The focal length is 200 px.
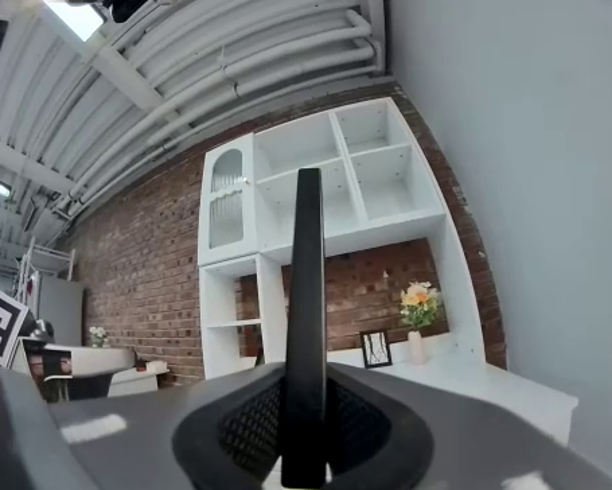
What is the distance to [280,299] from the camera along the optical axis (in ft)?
2.73

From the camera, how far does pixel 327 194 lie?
974mm

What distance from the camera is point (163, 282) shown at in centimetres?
120.2

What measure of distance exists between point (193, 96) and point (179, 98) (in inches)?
3.93

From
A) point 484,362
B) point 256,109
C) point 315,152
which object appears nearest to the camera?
point 484,362

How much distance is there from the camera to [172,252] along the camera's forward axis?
4.098ft

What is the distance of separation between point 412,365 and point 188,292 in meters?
1.22

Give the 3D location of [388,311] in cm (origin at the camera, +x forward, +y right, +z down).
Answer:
(82.8, 36.3, 29.0)

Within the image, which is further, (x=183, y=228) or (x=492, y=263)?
(x=183, y=228)

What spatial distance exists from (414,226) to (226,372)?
94.6 centimetres

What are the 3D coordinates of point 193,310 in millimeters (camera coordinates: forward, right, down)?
(1076, -671, 378)

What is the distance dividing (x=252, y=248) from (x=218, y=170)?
48.1cm

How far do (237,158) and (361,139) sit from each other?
64.5 centimetres

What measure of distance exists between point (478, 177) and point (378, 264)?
0.62 meters

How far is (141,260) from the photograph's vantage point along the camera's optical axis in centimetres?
132.6

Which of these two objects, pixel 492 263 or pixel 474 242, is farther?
pixel 474 242

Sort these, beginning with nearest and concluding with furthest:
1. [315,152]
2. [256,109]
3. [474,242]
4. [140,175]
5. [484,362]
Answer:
[484,362] < [474,242] < [315,152] < [256,109] < [140,175]

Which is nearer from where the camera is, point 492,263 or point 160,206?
point 492,263

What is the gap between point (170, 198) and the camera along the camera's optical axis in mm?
1431

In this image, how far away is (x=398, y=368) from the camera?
2.008 feet

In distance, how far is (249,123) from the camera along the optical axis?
4.774 feet

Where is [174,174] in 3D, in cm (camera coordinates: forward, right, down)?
(151.8, -110.9, -61.2)

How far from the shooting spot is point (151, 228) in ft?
4.58
